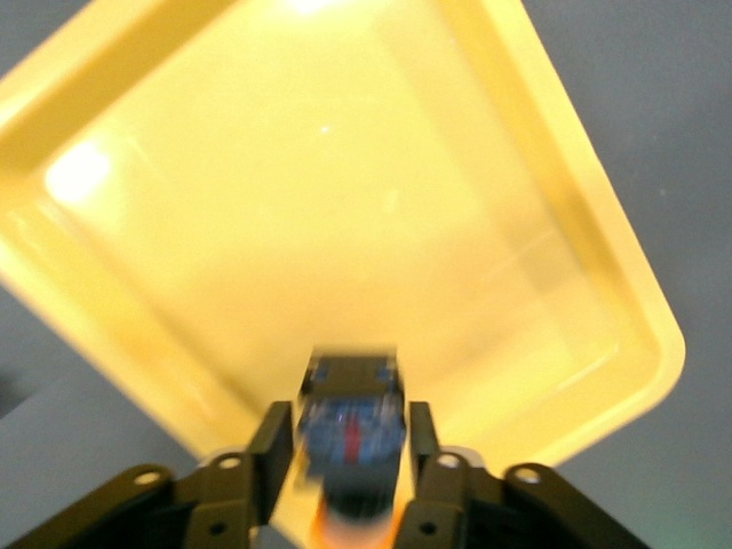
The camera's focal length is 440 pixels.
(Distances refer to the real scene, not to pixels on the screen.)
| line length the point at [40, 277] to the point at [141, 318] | 5.1 cm. |
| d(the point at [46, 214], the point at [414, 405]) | 20.7 cm. |
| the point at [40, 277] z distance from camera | 21.0 cm. |
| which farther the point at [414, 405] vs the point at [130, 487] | The point at [414, 405]. |
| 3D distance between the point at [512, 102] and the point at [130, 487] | 22.0 cm. |
